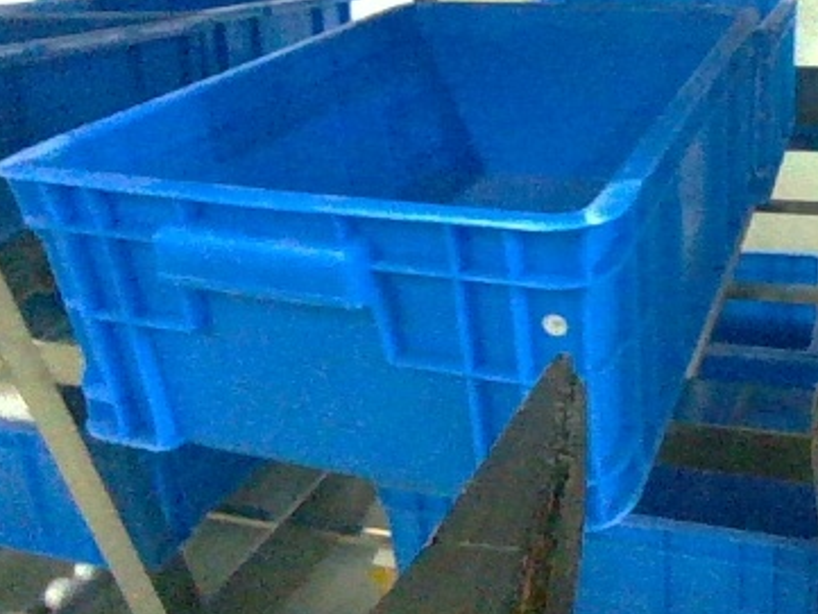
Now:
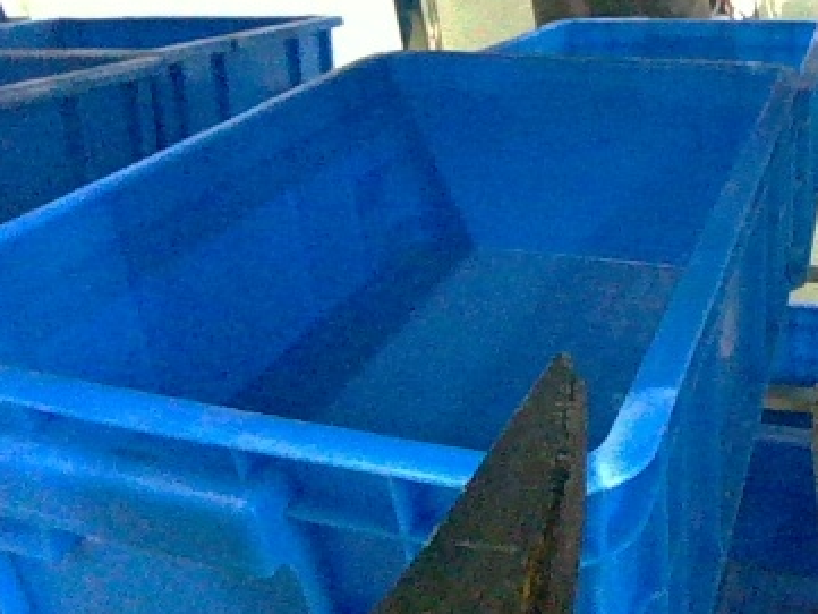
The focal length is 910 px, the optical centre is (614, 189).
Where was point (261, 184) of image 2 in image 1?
[313, 101]
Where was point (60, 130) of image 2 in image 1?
[126, 73]
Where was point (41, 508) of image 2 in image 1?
[193, 273]
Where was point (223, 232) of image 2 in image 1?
[284, 136]
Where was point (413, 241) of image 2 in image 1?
[433, 166]
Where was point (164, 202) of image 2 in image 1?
[242, 105]
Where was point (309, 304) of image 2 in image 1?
hidden
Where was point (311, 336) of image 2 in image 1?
hidden
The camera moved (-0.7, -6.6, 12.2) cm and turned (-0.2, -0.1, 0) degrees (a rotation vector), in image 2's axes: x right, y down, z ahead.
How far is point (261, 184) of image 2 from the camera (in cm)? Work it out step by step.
Same point in image 1: (313, 101)
Lens distortion: small
Without the rotation = (313, 101) rotated by (0.2, 0.1, 0) degrees = (315, 98)
Shift in y = 98 − 184 = -86 px
Pixels from centre = 98 − 189 = -91 px
Depth = (focal length × move down − pixels from centre × move ahead) / shift = (910 × (-6.6) − (-91) × 12.2) / (-86) = (-6006 − (-1110.2)) / (-86) = -4895.8 / (-86) = 56.9 cm
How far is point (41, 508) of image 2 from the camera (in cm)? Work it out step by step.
Same point in image 1: (193, 273)
Lens distortion: small
Without the rotation = (193, 273) rotated by (0.2, 0.1, 0) degrees = (195, 270)
Shift in y = 270 − 508 = -238 px
Pixels from centre = 270 − 189 = 81 px
Depth = (focal length × move down − pixels from centre × move ahead) / shift = (910 × (-6.6) − 81 × 12.2) / (-238) = (-6006 − 988.2) / (-238) = -6994.2 / (-238) = 29.4 cm
